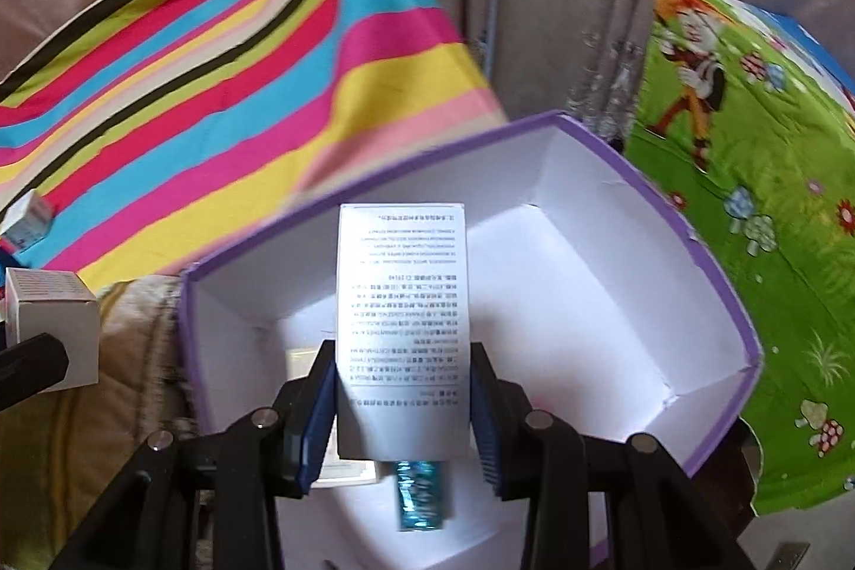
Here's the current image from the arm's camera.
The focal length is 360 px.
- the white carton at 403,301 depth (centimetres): 11
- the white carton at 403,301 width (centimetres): 4
